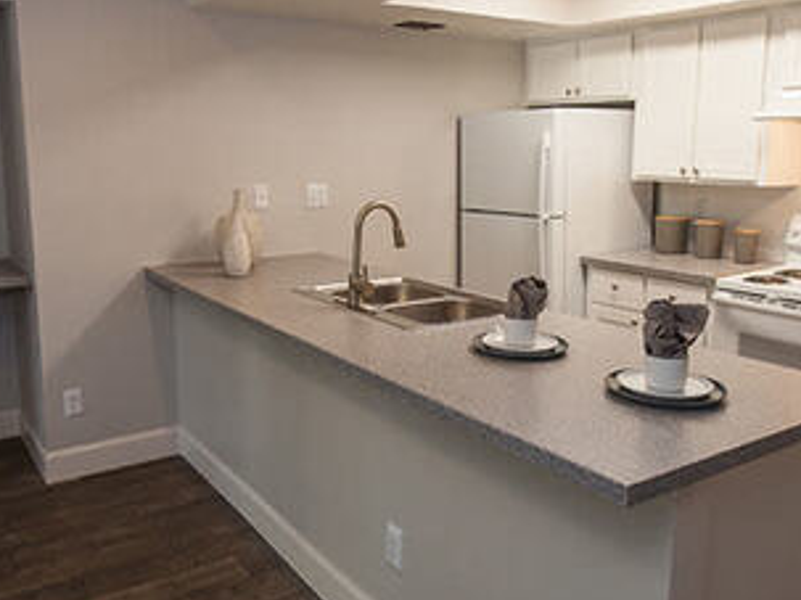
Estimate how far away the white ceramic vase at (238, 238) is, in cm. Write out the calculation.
Edge pixels: (233, 191), (240, 277)
Physical size ≈ 36.5 cm
Size in pixels = √((240 - 233)² + (277 - 191)²) = 86 px
Focal length ≈ 760 px
Depth = focal length × physical size / size in pixels = 760 × 36.5 / 86 = 322.6 cm
